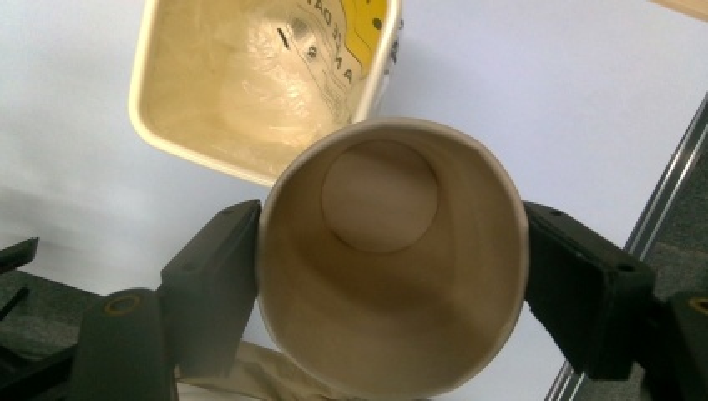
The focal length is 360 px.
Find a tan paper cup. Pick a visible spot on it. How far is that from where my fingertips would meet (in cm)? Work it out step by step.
Where the fingertips would meet: pixel (381, 228), depth: about 11.2 cm
Tan paper cup: pixel (394, 239), depth: about 16.3 cm
Ahead = object depth - fingertip depth = 16.3 - 11.2 = 5.1 cm
Right of the fingertips: about 1.0 cm
Down from the fingertips: about 0.9 cm
Total distance = sqrt(ahead^2 + right^2 + down^2) = sqrt(5.1^2 + 1.0^2 + 0.9^2) = 5.3 cm
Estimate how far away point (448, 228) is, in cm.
13.7
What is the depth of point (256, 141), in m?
0.366
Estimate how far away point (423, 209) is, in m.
0.160
